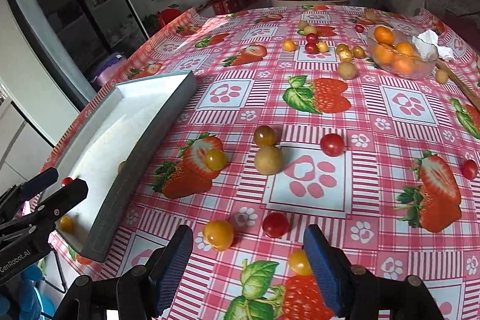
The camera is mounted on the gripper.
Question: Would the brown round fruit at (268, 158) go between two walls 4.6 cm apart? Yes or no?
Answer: yes

